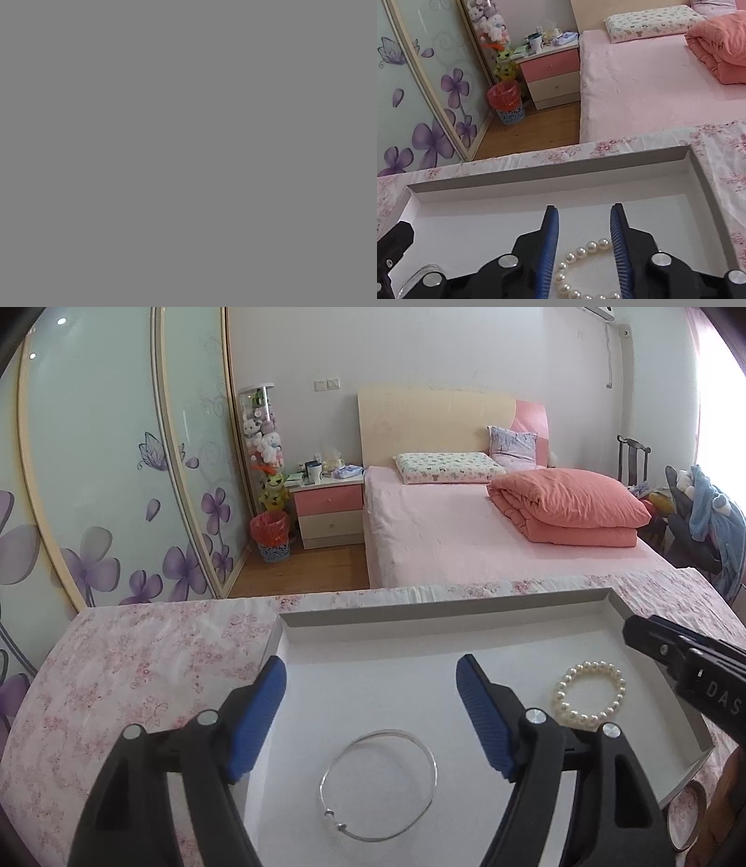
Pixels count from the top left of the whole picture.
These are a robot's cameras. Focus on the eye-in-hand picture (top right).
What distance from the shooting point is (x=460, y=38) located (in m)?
1.749

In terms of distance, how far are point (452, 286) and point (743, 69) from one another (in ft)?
3.473

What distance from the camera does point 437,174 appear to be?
13.44 inches

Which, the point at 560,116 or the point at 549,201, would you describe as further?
the point at 560,116

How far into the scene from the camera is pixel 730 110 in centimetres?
71.8

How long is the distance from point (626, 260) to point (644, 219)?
123mm

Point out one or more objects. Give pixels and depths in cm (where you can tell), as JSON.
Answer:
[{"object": "pearl bracelet", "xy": [586, 277]}, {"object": "tray", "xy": [552, 186], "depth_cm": 24.0}]

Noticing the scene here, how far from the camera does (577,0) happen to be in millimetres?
1679

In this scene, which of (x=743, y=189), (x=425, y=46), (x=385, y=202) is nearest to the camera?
(x=743, y=189)

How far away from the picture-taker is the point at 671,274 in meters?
0.066

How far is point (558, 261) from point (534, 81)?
5.795 ft

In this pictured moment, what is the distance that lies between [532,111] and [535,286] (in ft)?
6.519

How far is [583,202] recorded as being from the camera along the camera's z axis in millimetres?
224

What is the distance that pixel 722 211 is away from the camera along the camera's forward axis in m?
0.141

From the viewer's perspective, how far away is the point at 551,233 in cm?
10.1

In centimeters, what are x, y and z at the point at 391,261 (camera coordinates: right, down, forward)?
(-10.4, 6.7, 11.7)

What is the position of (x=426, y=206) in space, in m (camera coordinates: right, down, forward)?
(-0.170, 0.071, 0.281)

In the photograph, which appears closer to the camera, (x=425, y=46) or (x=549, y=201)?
(x=549, y=201)
